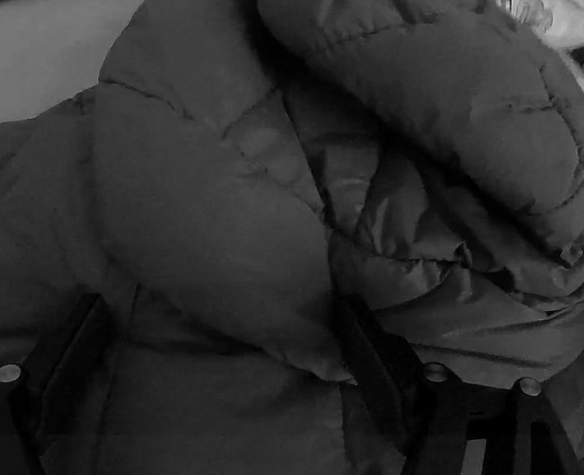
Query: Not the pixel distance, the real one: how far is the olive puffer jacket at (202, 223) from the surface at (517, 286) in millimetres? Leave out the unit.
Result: 102
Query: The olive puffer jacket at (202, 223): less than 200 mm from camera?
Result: yes
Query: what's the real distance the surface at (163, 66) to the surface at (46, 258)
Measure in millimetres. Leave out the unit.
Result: 79
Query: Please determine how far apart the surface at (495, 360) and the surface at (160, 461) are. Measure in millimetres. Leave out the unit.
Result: 109
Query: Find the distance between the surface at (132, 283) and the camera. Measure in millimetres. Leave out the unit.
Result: 105
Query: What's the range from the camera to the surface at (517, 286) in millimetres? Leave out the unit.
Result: 100
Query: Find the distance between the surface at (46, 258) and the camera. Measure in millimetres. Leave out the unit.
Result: 100
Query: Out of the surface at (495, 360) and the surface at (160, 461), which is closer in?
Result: surface at (160, 461)
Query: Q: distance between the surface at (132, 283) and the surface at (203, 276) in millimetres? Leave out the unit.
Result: 27
